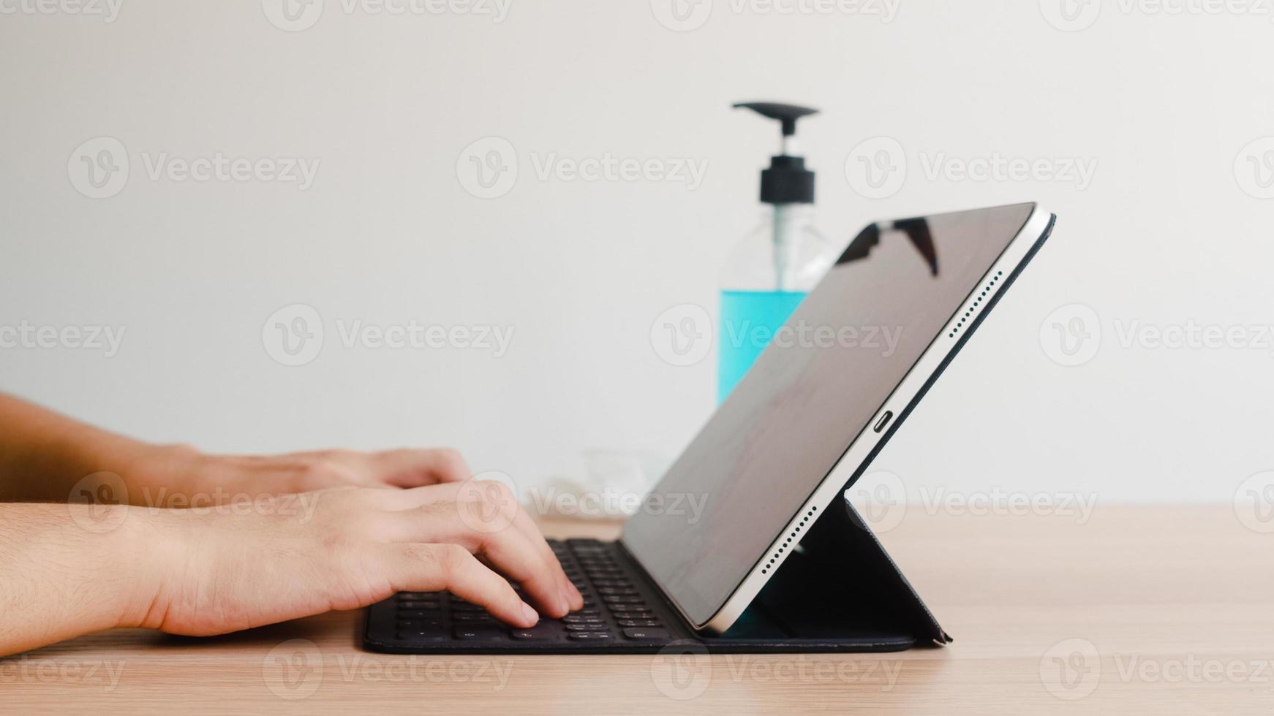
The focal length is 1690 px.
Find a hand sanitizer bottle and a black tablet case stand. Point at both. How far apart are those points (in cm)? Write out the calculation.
Hand sanitizer bottle: pixel (771, 257), depth ≈ 91.0 cm
Black tablet case stand: pixel (776, 619), depth ≈ 59.5 cm
Difference in the image plane ≈ 14.8 cm
Depth difference = 91.0 − 59.5 = 31.5 cm
Total distance = √(difference in the image plane² + depth difference²) = √(14.8² + 31.5²) = 34.8 cm
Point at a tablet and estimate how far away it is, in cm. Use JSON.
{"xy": [824, 402], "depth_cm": 61.4}
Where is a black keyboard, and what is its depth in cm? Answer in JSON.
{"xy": [576, 631], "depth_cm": 57.1}
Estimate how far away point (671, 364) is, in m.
1.35
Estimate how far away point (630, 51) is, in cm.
131.0
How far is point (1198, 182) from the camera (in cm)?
135.7
